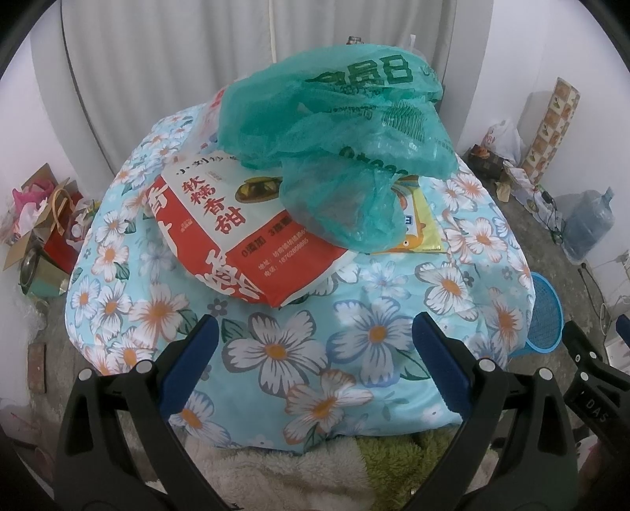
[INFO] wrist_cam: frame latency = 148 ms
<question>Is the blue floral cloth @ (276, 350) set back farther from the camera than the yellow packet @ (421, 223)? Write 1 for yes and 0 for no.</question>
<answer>0</answer>
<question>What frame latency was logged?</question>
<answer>148 ms</answer>
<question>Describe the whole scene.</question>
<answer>A table covered with a flowered cloth holds a translucent green plastic bag, a red and white package and a yellow packet. Dark gripper fingers reach in from the bottom and right edges. Around the table are grey curtains, cluttered boxes and bags, and a large clear bottle on the floor.</answer>
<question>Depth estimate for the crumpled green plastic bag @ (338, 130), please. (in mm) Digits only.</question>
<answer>143</answer>
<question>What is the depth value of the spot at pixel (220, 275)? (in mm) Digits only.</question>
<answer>166</answer>
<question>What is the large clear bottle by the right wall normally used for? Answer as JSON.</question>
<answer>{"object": "large clear bottle", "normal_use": "holding drinking water"}</answer>
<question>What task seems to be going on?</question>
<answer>The grippers seem to be getting ready to handle the bags and packages on the table, though nothing is held yet.</answer>
